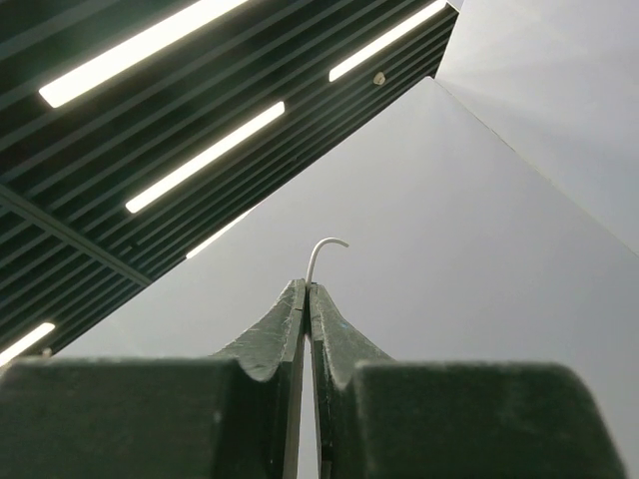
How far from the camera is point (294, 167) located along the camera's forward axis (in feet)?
9.354

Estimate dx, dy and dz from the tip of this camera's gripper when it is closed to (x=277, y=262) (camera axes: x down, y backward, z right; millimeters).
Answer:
(19, -583, -63)

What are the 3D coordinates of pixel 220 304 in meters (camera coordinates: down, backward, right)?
(0.111, -0.707, -0.165)

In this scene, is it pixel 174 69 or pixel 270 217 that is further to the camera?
pixel 174 69

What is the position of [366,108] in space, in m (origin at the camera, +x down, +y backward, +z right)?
(-0.988, -2.863, 0.405)

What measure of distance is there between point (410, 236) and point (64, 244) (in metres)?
2.106

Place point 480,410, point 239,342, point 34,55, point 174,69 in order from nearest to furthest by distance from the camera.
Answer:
point 480,410 < point 239,342 < point 34,55 < point 174,69

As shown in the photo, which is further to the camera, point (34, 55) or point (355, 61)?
point (355, 61)

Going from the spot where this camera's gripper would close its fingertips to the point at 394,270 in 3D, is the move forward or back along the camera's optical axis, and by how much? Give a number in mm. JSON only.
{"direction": "forward", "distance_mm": 576}

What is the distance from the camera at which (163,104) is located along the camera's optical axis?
184.0 cm

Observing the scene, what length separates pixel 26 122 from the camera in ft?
5.090

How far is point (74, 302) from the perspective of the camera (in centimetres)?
251.9

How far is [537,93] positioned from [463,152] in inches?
7.00

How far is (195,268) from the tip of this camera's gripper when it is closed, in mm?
620

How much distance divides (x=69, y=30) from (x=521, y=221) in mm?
1582

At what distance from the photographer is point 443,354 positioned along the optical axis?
675 mm

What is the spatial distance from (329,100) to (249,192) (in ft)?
2.746

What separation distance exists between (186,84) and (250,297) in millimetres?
1509

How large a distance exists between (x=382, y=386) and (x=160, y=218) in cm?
258.7

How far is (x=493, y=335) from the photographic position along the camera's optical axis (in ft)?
2.250

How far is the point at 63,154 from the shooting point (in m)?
1.802

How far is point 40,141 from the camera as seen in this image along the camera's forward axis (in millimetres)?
1673

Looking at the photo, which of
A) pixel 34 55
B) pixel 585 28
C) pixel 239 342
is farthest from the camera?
pixel 34 55

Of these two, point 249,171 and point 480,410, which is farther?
point 249,171

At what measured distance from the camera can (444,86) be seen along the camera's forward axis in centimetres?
80.8

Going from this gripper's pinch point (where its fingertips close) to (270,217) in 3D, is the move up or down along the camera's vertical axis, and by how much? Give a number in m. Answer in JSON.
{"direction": "up", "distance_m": 0.069}

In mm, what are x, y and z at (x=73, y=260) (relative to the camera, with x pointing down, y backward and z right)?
(107, -2326, -1428)
